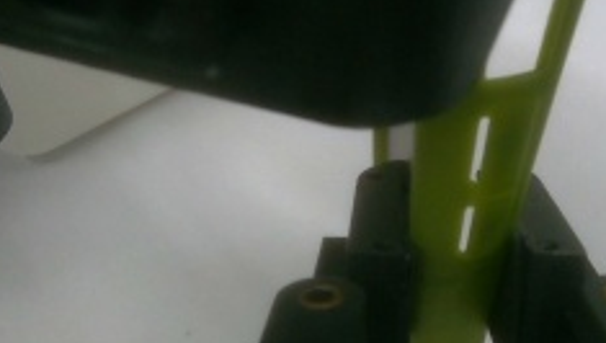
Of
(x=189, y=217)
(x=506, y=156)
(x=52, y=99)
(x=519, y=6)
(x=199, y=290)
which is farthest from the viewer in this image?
(x=519, y=6)

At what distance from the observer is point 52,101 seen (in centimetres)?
26.3

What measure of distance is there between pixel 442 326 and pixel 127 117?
23.2 cm

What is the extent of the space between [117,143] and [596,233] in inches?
8.48

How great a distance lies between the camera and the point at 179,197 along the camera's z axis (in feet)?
0.817

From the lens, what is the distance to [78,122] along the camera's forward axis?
0.903ft

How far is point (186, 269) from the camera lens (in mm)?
223

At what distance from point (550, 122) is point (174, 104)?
18.1 centimetres

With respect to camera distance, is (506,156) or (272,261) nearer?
(506,156)

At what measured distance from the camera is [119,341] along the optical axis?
0.682 feet

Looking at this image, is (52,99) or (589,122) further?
(52,99)

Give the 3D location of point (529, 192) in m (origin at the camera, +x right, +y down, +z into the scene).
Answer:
(0.038, 0.003, 0.089)

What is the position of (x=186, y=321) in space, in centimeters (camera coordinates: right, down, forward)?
(-4.0, 5.3, 20.8)

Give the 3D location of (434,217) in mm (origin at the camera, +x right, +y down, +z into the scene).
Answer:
(19, 7, 79)

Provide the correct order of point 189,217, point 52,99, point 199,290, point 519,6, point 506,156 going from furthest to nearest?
point 519,6, point 52,99, point 189,217, point 199,290, point 506,156

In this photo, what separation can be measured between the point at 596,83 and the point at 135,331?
8.73 inches

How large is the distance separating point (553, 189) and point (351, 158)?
0.085m

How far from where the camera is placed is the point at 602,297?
68mm

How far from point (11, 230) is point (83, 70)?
0.241 ft

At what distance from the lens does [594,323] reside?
0.210ft

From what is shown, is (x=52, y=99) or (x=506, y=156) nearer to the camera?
(x=506, y=156)

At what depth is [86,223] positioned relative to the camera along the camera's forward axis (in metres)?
0.249

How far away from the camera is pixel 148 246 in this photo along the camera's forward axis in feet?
0.769
